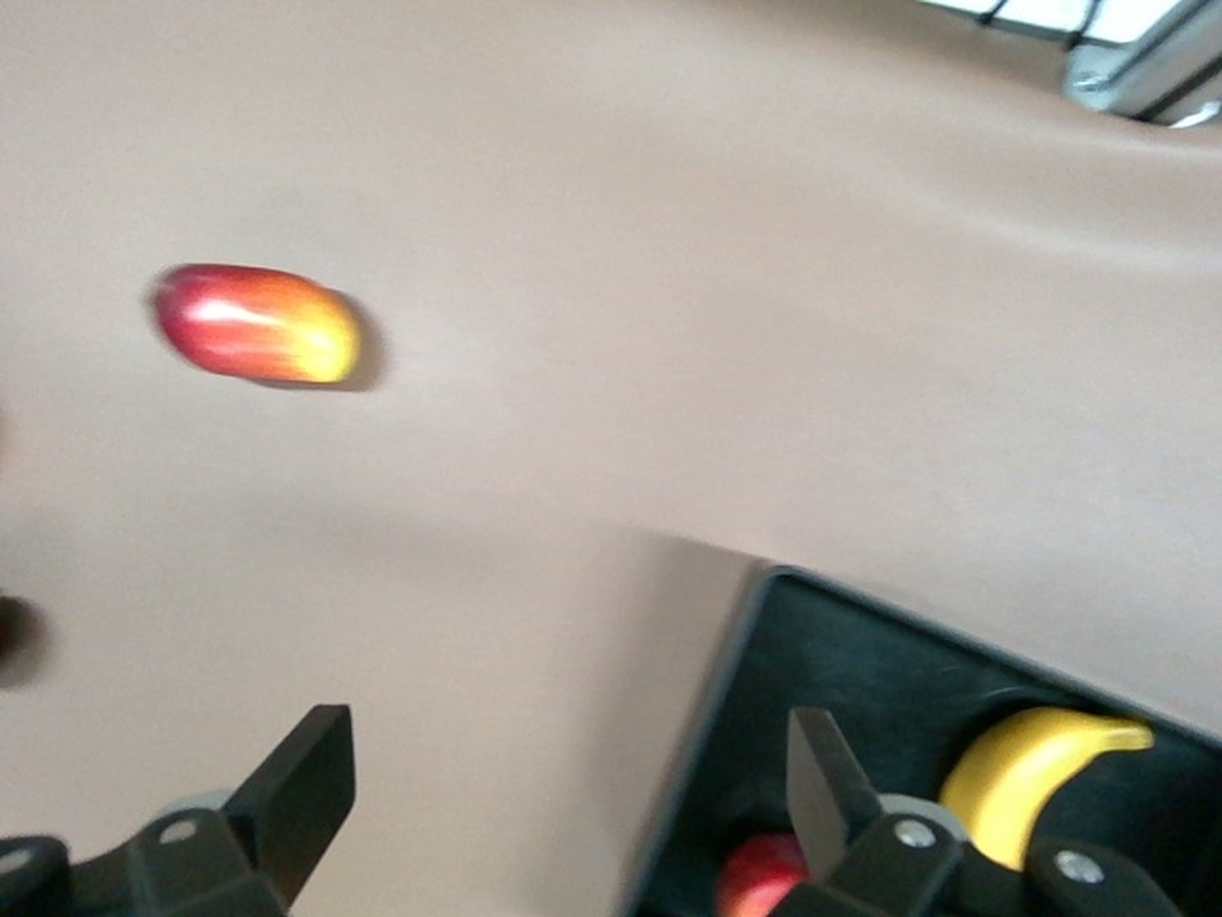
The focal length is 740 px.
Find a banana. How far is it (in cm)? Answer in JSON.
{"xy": [999, 788], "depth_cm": 39.2}
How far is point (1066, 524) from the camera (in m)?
0.423
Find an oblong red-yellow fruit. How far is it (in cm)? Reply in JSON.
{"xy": [256, 323], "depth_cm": 40.5}
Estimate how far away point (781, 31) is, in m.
0.431
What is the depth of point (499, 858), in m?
0.454
